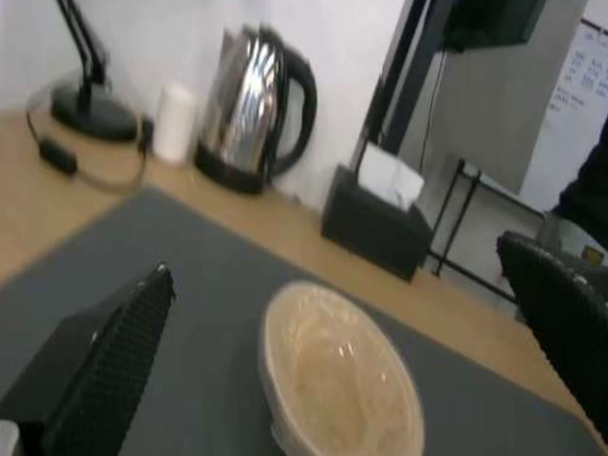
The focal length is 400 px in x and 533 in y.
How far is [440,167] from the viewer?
2859mm

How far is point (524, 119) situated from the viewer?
5.258 feet

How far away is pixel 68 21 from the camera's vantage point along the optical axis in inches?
25.31

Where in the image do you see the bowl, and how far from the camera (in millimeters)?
(344, 390), 398 millimeters

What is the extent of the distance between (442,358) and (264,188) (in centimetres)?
44.7

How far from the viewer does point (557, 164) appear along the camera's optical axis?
2604 mm

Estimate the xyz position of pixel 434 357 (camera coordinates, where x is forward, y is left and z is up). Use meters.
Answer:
(0.599, -0.197, -0.146)

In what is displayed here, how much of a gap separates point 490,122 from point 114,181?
1.612 m

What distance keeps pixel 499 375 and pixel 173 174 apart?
60.7 cm

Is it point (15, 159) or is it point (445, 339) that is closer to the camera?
point (15, 159)

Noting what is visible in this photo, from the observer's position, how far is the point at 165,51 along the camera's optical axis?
85.6 centimetres

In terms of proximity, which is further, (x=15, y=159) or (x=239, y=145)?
(x=239, y=145)

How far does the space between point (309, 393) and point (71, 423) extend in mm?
323

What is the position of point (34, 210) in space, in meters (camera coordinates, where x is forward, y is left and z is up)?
(0.442, 0.307, 0.015)

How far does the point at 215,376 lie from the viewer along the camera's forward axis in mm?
371

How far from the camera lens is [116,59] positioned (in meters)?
0.873

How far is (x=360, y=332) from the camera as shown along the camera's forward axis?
427mm
